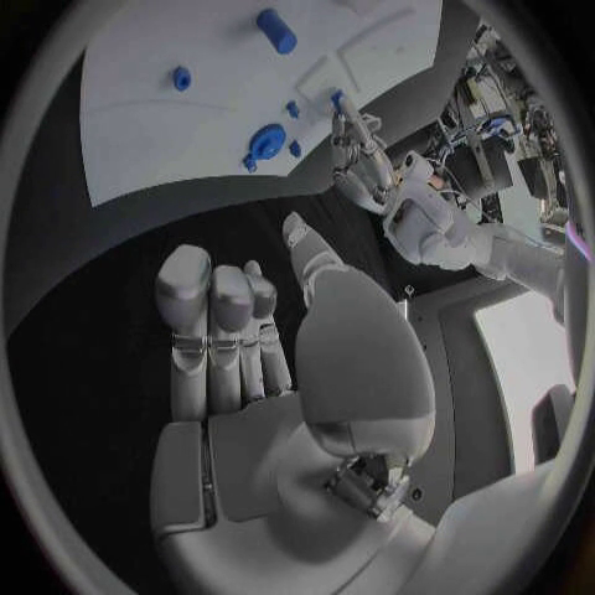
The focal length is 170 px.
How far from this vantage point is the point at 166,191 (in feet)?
0.631

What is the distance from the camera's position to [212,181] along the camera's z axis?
0.822 ft

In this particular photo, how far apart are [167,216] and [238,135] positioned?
177 millimetres

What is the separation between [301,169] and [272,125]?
24.1cm

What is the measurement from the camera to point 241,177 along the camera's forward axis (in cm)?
29.8

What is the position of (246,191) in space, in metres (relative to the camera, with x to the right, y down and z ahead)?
(-0.112, -0.201, 0.362)

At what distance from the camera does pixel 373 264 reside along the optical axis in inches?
87.09

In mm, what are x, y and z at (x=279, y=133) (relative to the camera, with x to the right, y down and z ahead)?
(-20, -195, 204)

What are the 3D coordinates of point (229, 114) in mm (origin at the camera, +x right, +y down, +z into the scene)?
(-73, -168, 141)

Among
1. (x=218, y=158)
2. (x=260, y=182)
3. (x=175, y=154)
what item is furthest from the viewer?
(x=260, y=182)

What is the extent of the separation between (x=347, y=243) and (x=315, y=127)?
5.355ft

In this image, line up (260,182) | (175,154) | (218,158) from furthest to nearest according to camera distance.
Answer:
(260,182)
(218,158)
(175,154)

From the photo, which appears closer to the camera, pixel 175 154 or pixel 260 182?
pixel 175 154

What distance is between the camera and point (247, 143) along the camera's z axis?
204 mm

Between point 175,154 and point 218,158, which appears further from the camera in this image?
point 218,158

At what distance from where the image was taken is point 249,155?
9.08 inches

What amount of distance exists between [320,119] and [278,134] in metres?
0.092

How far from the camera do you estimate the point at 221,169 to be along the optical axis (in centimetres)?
22.6

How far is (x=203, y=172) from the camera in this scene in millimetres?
206

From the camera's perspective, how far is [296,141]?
26.1 cm

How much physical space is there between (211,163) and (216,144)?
0.032 metres

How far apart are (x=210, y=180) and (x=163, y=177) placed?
0.318 ft
